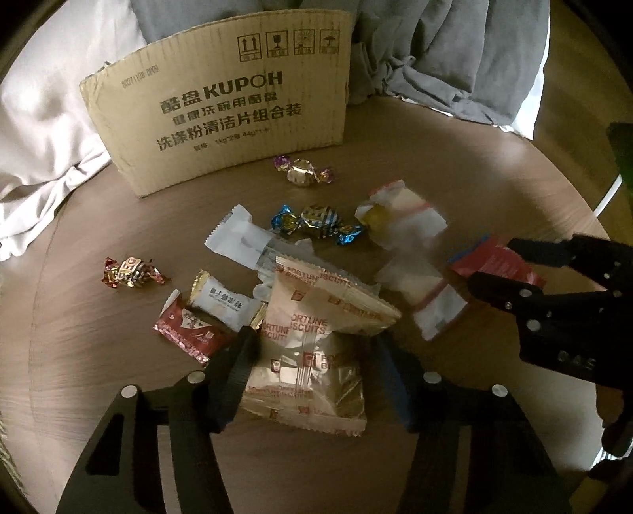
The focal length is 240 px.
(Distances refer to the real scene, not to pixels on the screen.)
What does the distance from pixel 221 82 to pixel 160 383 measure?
220 millimetres

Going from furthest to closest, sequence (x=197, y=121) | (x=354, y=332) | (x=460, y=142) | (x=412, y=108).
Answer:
(x=412, y=108)
(x=460, y=142)
(x=197, y=121)
(x=354, y=332)

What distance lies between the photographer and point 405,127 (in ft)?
0.90

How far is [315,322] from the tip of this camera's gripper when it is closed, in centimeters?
2.5

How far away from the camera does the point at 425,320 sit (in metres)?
0.14

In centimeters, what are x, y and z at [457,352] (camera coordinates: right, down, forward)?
(9.1, 5.4, 12.9)

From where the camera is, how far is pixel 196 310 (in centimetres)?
14.0

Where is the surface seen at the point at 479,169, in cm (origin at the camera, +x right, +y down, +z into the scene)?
(20.8, -12.4, 23.7)

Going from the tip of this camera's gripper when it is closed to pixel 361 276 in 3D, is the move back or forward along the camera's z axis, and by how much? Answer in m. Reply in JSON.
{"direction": "forward", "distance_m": 0.026}

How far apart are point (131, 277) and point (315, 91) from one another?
21.1 centimetres

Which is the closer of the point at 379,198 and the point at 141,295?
the point at 141,295

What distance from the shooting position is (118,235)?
17.9 centimetres

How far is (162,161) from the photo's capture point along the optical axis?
0.588 feet

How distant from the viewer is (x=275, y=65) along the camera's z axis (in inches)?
5.53

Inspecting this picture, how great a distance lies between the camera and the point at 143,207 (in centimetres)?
19.6

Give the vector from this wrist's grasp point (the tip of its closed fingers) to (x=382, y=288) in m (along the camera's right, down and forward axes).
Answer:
(0.044, -0.022, 0.021)

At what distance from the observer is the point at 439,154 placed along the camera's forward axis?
24.3 centimetres

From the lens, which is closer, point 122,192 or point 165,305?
point 165,305

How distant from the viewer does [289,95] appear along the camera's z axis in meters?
0.17

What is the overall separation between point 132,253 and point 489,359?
0.29 metres

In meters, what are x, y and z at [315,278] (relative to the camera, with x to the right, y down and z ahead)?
(0.000, 0.005, 0.111)

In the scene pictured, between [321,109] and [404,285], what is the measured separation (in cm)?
17.2

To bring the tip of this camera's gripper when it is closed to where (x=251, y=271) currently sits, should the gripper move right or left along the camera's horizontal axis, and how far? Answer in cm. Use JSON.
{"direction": "left", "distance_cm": 4.2}

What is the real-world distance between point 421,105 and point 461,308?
0.39 m

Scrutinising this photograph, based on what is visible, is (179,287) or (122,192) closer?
(179,287)

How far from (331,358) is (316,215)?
97 mm

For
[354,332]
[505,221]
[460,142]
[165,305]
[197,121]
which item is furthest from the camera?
[460,142]
